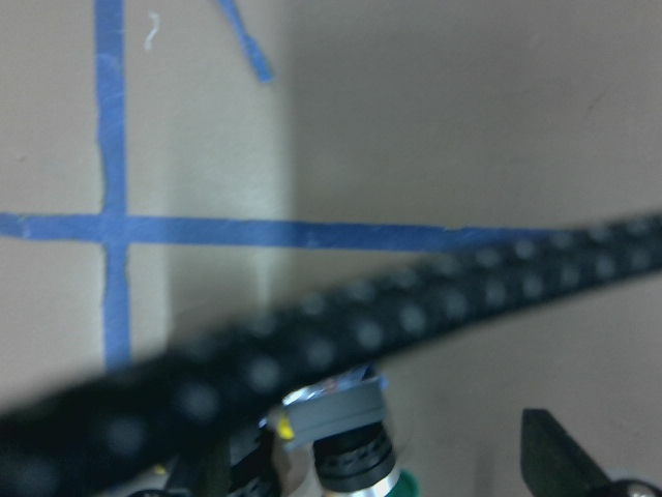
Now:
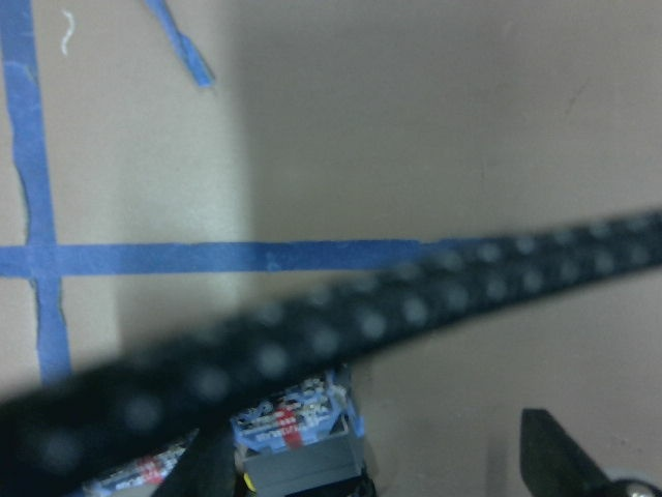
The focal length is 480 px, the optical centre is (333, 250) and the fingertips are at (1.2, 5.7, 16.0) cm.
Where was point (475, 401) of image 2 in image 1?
[486, 379]
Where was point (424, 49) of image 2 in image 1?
[459, 56]
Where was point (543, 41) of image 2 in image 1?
[566, 54]
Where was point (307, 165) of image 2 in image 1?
[348, 155]
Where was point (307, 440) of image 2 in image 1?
[342, 386]
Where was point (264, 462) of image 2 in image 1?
[304, 406]
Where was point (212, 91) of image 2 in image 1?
[271, 87]
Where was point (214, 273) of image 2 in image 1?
[261, 247]
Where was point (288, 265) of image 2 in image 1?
[325, 244]
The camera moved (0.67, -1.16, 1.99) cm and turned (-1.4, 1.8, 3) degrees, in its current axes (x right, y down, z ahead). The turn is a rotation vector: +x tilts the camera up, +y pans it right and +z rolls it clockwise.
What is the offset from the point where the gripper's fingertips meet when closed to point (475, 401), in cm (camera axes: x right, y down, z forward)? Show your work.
Match in image 1: (486, 379)
Lens distortion: small
Without the rotation = (486, 379) rotated by (1.4, -1.8, -3) degrees = (475, 358)
Parallax in y = 358 - 401 = -43 px
Pixels from centre = 358 - 250 = 108 px
Depth = (focal length * move down - pixels from centre * move ahead) / parallax = (480 * (-1.16) - 108 * 1.99) / (-43) = (-556.8 - 214.92) / (-43) = -771.72 / (-43) = 17.9 cm
Right of the camera = (x - centre x) * depth / focal length = (475 - 333) * 17.9 / 480 = 5.3 cm
Down from the camera = (y - centre y) * depth / focal length = (401 - 250) * 17.9 / 480 = 5.6 cm
From the fingertips = (right, down, depth) - fingertips = (5.3, 5.6, 17.9) - (1.2, 5.7, 16.0) = (4.1, -0.1, 1.9) cm
Between the fingers? no
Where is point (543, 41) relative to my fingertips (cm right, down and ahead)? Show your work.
Match in image 1: (566, 54)
Lens distortion: small
Without the rotation = (566, 54) rotated by (1.4, -1.8, -3) degrees = (539, 32)
Parallax in y = 32 - 41 = -9 px, too small to triangulate
Estimated depth ≈ 15.3 cm
Right of the camera = (x - centre x) * depth / focal length = (543 - 333) * 15.3 / 480 = 6.7 cm
Down from the camera = (y - centre y) * depth / focal length = (41 - 250) * 15.3 / 480 = -6.7 cm
From the fingertips = (right, down, depth) - fingertips = (6.7, -6.7, 15.3) - (1.2, 5.7, 16.0) = (5.5, -12.4, -0.7) cm
Between the fingers? no
